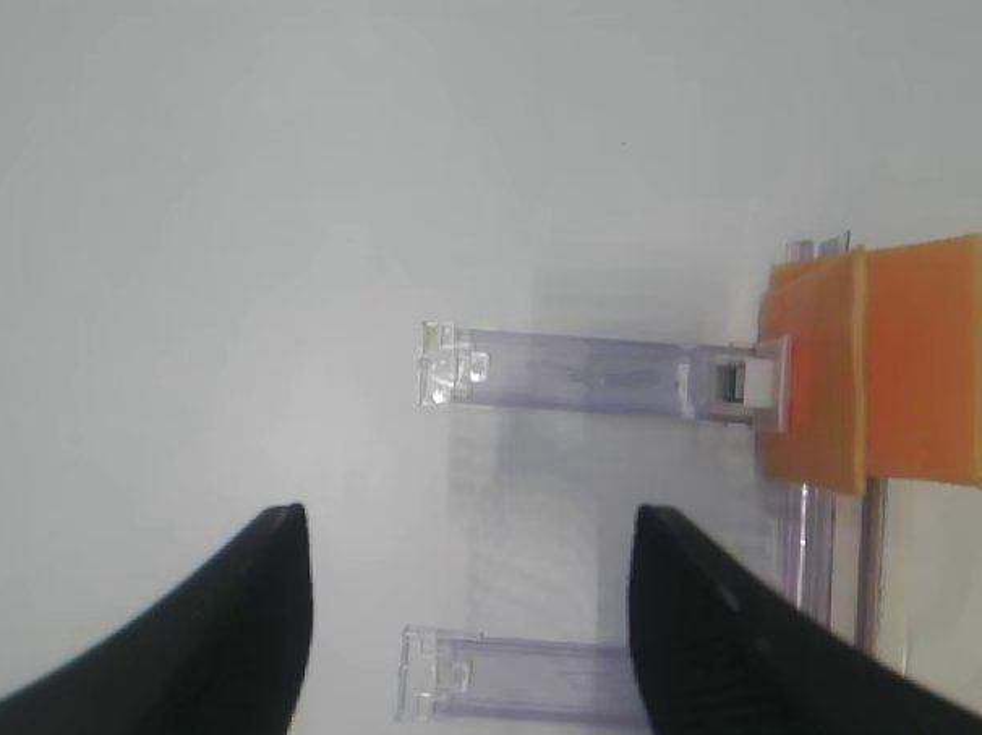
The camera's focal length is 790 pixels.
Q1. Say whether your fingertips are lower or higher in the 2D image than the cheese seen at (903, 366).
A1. lower

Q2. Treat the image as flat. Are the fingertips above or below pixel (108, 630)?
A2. above

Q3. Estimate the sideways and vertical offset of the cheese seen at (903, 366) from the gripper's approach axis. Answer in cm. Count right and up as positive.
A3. +16.5, -4.4

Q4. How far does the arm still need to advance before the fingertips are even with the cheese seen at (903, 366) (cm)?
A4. 17.4

